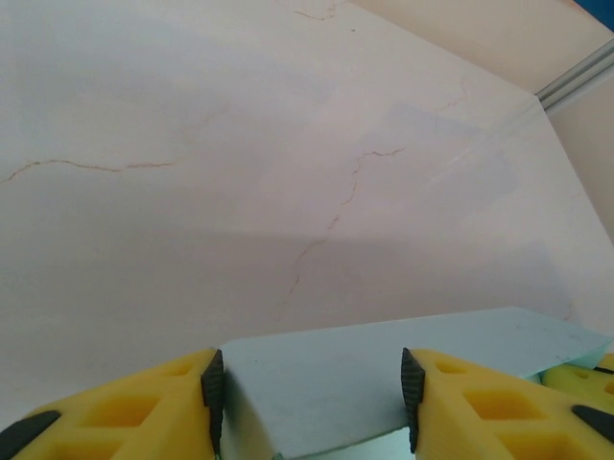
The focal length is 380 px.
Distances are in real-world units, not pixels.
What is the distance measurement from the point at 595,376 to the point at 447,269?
0.594 feet

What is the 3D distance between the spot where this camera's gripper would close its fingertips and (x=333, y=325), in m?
0.154

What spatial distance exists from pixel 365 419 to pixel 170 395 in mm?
42

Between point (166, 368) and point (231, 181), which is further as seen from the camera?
point (231, 181)

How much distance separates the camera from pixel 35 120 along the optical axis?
202 mm

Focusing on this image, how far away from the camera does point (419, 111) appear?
0.422 metres

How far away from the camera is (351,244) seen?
283 millimetres

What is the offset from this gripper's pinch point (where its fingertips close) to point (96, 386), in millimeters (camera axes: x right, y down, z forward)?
(-95, 35, 73)

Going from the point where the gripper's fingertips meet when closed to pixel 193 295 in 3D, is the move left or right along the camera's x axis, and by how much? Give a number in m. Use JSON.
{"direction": "left", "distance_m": 0.064}

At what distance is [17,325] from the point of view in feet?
0.528

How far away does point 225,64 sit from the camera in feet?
0.968

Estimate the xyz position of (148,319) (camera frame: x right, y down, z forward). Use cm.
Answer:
(-8.0, 4.5, 18.9)

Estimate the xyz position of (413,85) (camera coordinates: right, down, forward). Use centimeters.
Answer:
(12.5, -16.9, 44.2)

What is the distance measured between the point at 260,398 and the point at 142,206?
0.161m

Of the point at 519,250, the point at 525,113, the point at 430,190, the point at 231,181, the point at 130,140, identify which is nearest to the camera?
the point at 130,140

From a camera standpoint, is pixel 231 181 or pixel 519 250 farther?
pixel 519 250

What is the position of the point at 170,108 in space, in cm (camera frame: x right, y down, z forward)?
(-9.1, -8.0, 25.0)

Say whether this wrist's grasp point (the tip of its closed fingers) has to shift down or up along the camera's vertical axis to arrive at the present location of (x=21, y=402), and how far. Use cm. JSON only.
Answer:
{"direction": "down", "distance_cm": 3.5}

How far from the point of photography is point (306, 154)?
29.9cm

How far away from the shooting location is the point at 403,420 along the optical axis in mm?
86

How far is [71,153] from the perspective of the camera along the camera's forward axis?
204mm

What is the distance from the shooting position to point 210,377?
83 mm

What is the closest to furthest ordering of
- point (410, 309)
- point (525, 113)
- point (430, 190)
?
point (410, 309) → point (430, 190) → point (525, 113)

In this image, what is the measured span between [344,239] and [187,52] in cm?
18.2

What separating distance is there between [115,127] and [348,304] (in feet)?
0.605

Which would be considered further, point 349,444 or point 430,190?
point 430,190

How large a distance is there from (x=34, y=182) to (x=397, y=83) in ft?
1.191
